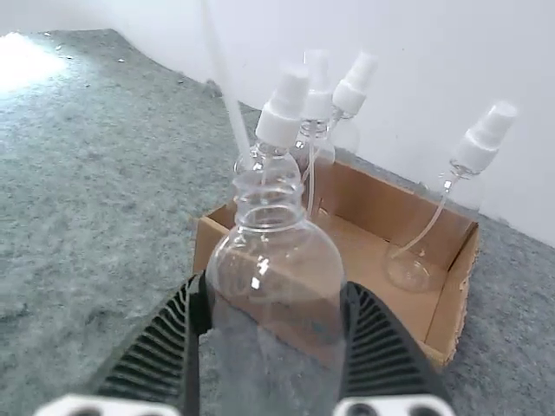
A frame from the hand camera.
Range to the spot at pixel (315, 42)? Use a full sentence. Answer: In camera coordinates, the spot at pixel (315, 42) has a depth of 527 mm.
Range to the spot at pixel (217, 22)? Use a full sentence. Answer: In camera coordinates, the spot at pixel (217, 22) has a depth of 582 mm.
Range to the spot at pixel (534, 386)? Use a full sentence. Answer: In camera coordinates, the spot at pixel (534, 386) has a depth of 239 mm.
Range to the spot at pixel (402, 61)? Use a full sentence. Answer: In camera coordinates, the spot at pixel (402, 61) has a depth of 474 mm.
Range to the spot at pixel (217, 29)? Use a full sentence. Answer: In camera coordinates, the spot at pixel (217, 29) has a depth of 589 mm.
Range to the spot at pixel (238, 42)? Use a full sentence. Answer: In camera coordinates, the spot at pixel (238, 42) has a depth of 583 mm.
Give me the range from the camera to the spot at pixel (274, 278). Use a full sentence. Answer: The spot at pixel (274, 278) sits 112 mm from the camera.
